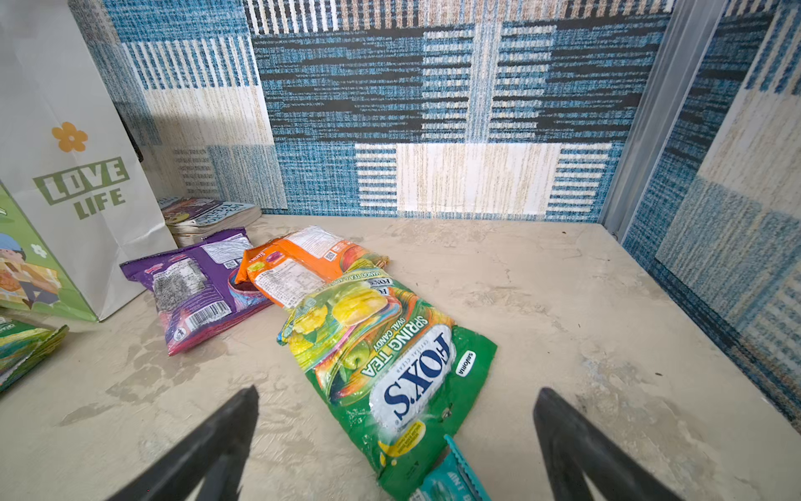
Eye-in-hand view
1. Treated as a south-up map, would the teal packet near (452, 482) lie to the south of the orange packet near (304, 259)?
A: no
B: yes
A: no
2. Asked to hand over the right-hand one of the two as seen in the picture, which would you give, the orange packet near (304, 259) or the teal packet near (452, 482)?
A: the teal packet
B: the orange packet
A: the teal packet
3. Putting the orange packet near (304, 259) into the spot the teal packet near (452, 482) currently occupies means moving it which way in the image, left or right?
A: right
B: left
A: right
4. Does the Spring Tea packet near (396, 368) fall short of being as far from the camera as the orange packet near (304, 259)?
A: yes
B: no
A: yes
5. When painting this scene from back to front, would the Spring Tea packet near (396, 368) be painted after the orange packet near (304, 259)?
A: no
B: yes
B: yes
